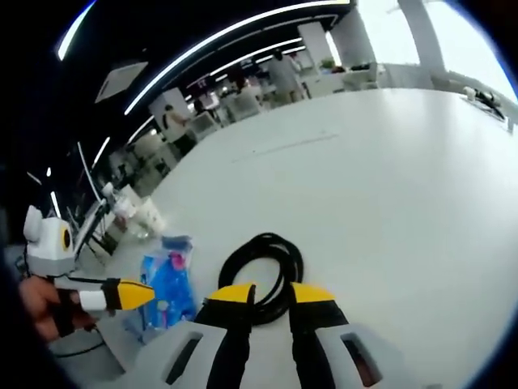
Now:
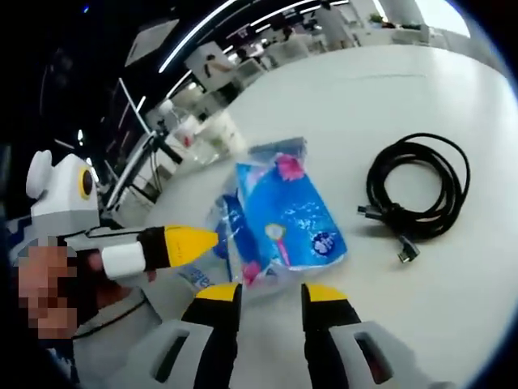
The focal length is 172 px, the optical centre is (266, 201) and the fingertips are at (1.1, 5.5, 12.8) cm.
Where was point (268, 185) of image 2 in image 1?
[163, 272]
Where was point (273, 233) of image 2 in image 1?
[161, 307]
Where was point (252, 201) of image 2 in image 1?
[154, 282]
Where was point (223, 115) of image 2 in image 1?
[148, 201]
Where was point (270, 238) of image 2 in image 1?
[159, 310]
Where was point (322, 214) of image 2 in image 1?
[189, 297]
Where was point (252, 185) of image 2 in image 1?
[154, 272]
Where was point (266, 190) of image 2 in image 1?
[162, 276]
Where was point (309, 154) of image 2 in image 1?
[196, 246]
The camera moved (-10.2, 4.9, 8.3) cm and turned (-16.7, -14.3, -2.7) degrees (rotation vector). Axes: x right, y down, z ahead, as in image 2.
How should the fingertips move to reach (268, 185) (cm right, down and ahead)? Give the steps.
In image 1: (163, 272)
Lens distortion: too large to triangulate
Depth by eye: about 17.6 cm
Right of the camera = (x - centre x) * depth / focal length = (268 - 266) * 17.6 / 172 = 0.2 cm
Down from the camera = (y - centre y) * depth / focal length = (185 - 201) * 17.6 / 172 = -1.6 cm
Offset = (right, down, depth) - fingertips = (0.2, -1.6, 17.6) - (1.1, 5.5, 12.8) = (-0.9, -7.1, 4.8) cm
Is that point where the fingertips would close? no
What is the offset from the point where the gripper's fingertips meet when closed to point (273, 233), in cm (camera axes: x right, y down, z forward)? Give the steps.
In image 1: (161, 307)
Lens distortion: too large to triangulate
Depth by eye: about 14.2 cm
Right of the camera = (x - centre x) * depth / focal length = (273 - 266) * 14.2 / 172 = 0.6 cm
Down from the camera = (y - centre y) * depth / focal length = (233 - 201) * 14.2 / 172 = 2.6 cm
Offset = (right, down, depth) - fingertips = (0.6, 2.6, 14.2) - (1.1, 5.5, 12.8) = (-0.5, -2.9, 1.4) cm
Is that point where the fingertips would close? no
